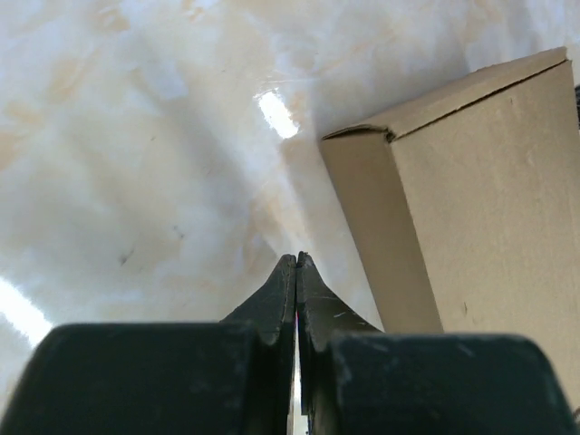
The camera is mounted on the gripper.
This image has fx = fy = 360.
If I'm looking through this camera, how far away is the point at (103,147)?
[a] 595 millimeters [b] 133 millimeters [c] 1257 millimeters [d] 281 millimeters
[b]

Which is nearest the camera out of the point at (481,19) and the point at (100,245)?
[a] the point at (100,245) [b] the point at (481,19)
[a]

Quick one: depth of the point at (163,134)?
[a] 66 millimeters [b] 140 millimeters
[b]

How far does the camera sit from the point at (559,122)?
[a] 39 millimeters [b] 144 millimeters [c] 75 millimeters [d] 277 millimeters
[b]

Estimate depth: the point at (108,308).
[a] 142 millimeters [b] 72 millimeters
[a]

